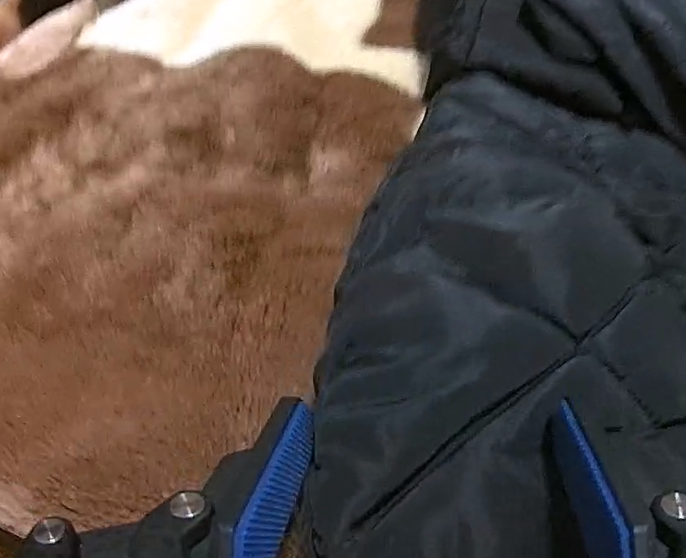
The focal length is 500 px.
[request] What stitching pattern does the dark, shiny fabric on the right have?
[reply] Diamond-shaped quilting
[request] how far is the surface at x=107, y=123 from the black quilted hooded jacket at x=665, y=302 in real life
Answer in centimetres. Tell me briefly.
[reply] Approximately 30.3 cm.
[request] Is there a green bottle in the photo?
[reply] No, there is no green bottle in view.
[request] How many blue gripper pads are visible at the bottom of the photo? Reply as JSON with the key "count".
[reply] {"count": 2}
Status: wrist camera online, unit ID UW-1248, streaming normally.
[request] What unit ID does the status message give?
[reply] UW-1248
